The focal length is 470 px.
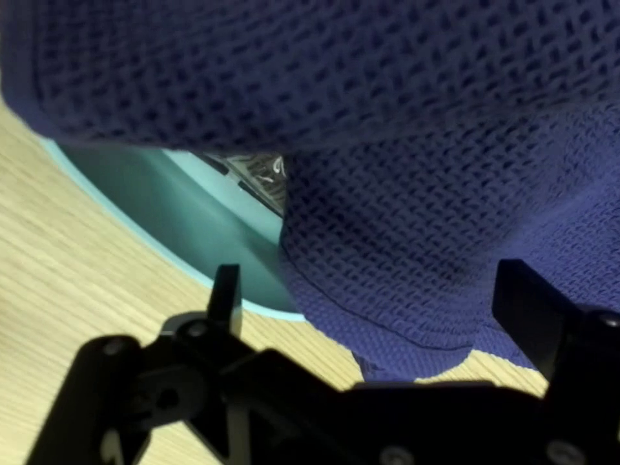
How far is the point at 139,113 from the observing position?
0.288 ft

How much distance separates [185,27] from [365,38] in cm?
3.6

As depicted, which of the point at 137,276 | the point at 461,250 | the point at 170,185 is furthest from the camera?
the point at 137,276

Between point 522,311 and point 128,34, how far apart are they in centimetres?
12.7

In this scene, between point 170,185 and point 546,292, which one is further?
point 170,185

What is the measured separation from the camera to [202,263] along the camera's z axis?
0.182m

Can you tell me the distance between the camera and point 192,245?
0.182 metres

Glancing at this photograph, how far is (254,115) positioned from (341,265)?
73mm

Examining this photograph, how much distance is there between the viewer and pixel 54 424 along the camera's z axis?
0.263 ft

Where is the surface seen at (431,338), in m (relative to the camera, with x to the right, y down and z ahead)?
(0.044, 0.039, 0.177)

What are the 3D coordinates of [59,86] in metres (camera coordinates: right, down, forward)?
(-0.047, -0.028, 0.086)

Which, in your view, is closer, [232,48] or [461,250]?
[232,48]

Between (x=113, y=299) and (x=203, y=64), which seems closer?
(x=203, y=64)

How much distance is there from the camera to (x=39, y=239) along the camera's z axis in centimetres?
19.1

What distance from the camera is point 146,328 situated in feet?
0.733

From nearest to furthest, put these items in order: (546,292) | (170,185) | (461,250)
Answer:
(546,292) < (461,250) < (170,185)

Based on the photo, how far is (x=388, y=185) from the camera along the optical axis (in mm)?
141

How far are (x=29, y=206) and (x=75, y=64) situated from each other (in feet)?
0.392

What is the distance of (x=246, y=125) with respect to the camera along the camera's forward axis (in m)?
0.092

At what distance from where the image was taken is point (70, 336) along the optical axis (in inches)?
8.50

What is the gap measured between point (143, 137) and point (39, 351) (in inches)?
6.89

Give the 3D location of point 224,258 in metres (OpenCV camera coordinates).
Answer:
(-0.035, 0.010, 0.192)

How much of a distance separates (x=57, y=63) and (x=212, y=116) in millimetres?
32
